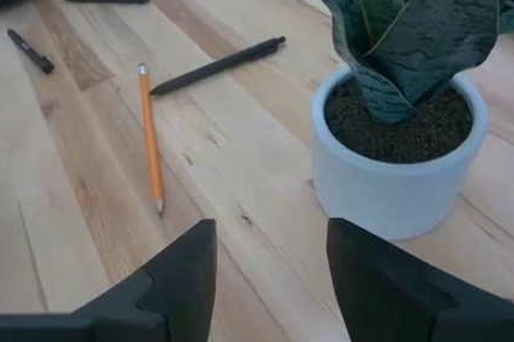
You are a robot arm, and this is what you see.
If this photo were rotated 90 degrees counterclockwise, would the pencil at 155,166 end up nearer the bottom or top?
bottom
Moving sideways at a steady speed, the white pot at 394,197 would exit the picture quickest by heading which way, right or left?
right
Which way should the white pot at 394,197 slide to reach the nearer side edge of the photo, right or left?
right
